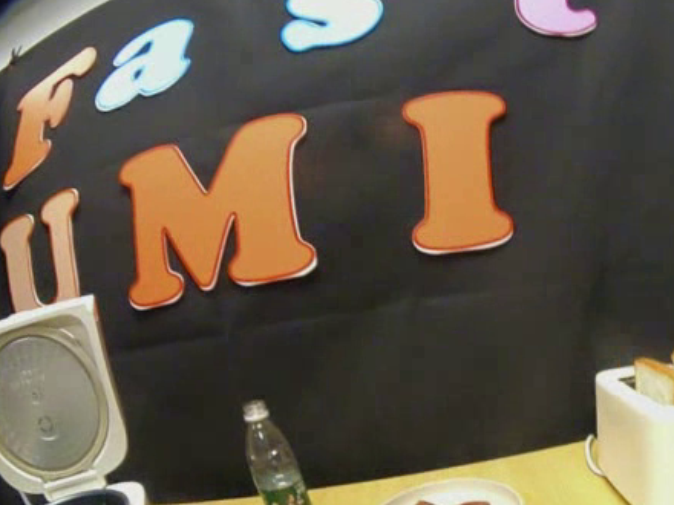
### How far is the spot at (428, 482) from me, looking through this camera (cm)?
Approximately 67 cm.

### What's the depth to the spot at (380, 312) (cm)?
Approximately 78 cm.

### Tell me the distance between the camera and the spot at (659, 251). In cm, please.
Approximately 70 cm.

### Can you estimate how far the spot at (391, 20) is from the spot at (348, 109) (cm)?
Approximately 21 cm.

